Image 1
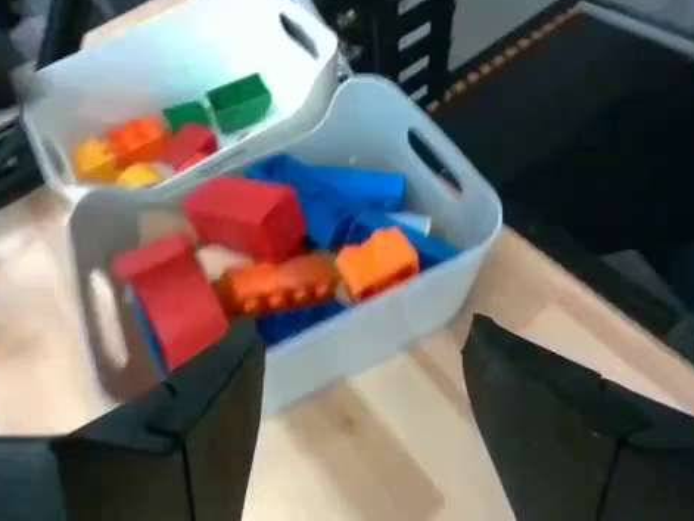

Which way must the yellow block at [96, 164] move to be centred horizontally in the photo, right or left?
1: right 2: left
1
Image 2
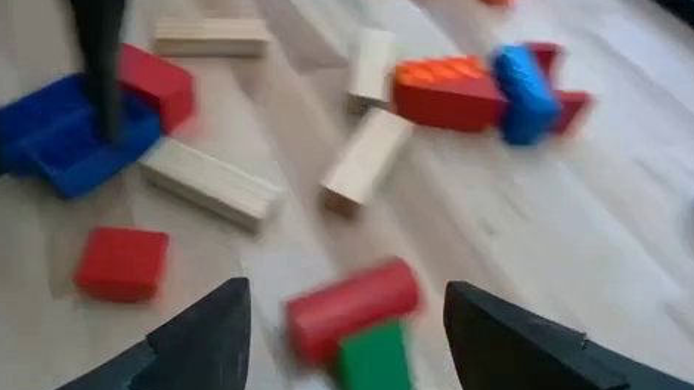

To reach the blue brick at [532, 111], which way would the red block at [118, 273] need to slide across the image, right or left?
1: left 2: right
2
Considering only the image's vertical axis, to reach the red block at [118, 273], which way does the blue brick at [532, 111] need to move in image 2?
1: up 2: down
2
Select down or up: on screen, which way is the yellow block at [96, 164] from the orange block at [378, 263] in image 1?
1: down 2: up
2
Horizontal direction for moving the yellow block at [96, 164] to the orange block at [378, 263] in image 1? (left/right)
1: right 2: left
1
